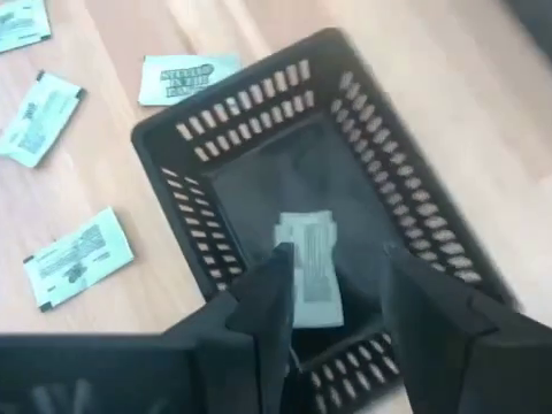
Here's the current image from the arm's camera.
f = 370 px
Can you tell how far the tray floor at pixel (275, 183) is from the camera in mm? approximately 218 millimeters
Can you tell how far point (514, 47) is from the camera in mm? approximately 222 millimeters
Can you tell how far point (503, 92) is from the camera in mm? approximately 217 millimeters
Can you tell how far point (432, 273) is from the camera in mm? approximately 83 millimeters
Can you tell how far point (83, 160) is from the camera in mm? approximately 237 millimeters
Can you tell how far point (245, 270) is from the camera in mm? approximately 206 millimeters
